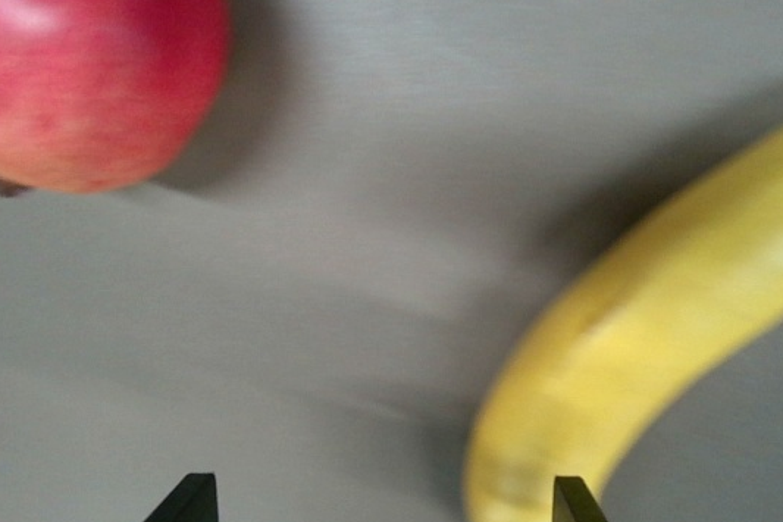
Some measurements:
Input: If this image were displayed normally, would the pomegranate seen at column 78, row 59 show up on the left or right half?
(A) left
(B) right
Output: A
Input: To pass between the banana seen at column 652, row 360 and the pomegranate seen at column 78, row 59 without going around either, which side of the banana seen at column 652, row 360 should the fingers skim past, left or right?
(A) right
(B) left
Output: B
